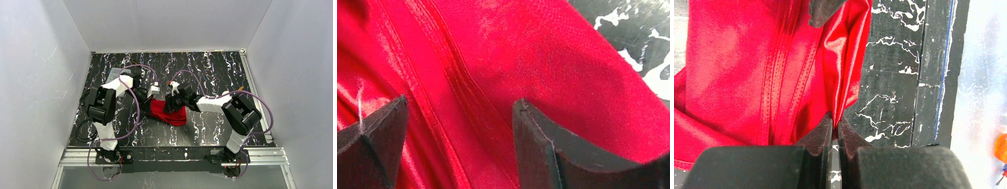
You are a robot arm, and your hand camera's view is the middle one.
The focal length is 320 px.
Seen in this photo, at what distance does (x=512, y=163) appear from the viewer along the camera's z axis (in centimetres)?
16.9

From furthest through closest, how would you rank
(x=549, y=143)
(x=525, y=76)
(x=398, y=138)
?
(x=525, y=76) → (x=398, y=138) → (x=549, y=143)

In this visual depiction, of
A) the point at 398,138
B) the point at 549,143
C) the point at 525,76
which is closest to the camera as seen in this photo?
the point at 549,143

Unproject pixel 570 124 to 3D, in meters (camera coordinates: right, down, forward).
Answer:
(0.031, 0.013, 0.152)

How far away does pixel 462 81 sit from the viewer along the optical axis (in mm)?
166

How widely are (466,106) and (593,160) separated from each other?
3.99 inches

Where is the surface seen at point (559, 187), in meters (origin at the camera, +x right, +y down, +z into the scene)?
(0.012, 0.021, 0.075)

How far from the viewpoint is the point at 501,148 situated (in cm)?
16.8

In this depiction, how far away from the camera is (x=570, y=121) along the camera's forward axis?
5.97 inches

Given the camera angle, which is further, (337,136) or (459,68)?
(459,68)

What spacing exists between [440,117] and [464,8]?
6.0 centimetres

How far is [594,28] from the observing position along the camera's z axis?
5.84 inches

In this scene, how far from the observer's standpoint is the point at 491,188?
0.574 feet

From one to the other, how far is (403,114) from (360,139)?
0.05 meters

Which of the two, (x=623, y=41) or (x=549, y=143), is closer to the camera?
(x=549, y=143)

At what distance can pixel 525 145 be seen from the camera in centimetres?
11.5

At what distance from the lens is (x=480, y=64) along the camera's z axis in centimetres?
16.1

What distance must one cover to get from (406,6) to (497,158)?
97mm

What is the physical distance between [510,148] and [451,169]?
3.6cm

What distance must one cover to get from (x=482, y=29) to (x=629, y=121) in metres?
0.08

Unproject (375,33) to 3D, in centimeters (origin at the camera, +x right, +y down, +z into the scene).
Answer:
(-7.4, -3.5, 17.4)

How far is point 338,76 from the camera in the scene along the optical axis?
0.507 feet

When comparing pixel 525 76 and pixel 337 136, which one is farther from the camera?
pixel 525 76
